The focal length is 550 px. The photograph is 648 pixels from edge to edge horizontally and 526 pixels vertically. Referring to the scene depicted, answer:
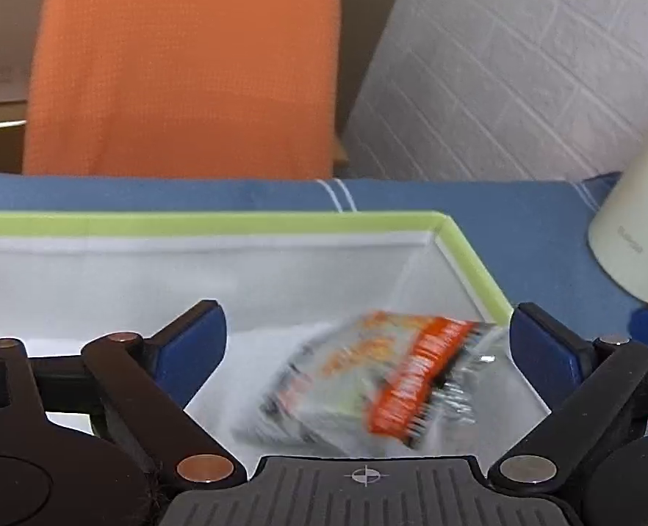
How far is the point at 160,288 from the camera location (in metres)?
0.259

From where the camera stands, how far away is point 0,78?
60.8 cm

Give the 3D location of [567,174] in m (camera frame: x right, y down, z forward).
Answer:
(0.317, -0.110, 0.660)

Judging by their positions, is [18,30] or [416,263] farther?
[18,30]

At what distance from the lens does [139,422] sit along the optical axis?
76mm

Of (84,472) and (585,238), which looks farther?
(585,238)

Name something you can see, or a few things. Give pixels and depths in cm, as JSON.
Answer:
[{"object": "orange chair", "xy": [186, 45], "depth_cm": 56.0}, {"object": "blue tablecloth", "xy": [509, 206], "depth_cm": 49.4}, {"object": "green box", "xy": [171, 222], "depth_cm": 23.7}]

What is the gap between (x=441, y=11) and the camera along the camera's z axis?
0.853 meters

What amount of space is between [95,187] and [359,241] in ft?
0.634

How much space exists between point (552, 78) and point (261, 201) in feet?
1.582

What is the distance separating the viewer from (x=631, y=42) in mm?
540

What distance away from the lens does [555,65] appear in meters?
0.652

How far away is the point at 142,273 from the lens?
0.248m

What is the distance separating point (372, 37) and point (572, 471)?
42.61 inches

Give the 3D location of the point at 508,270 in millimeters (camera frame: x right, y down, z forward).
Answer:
(147, 8, 424)

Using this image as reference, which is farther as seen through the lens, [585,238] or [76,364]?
[585,238]

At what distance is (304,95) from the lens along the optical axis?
649 mm

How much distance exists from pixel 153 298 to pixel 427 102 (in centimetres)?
76.4
